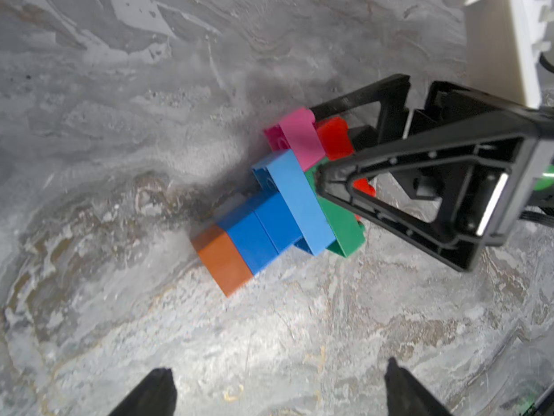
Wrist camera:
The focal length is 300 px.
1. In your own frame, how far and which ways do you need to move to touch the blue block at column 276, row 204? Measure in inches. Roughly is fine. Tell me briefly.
About 0 in left, 0 in up and 4 in forward.
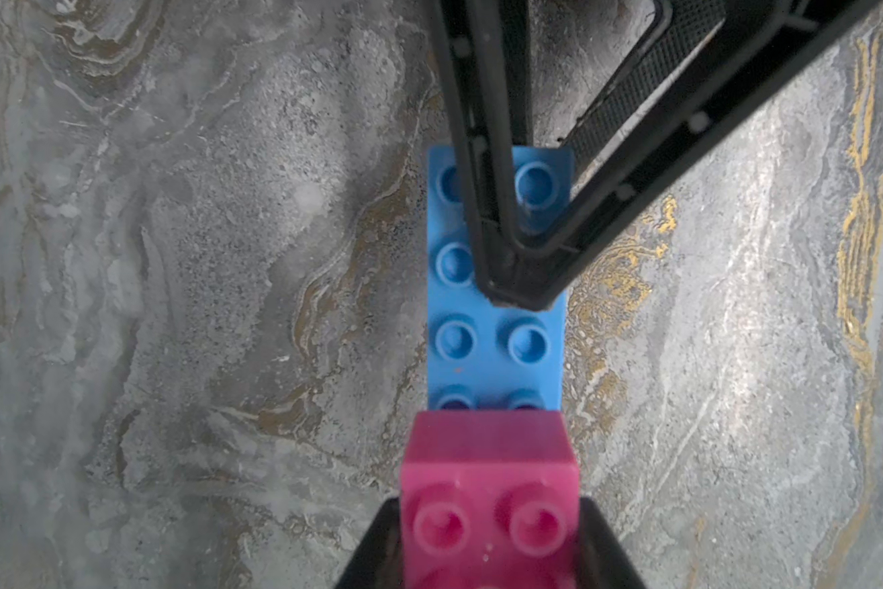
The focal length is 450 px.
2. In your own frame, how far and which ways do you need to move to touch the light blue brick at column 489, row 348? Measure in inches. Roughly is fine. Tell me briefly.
About 0 in left, 1 in up and 1 in forward.
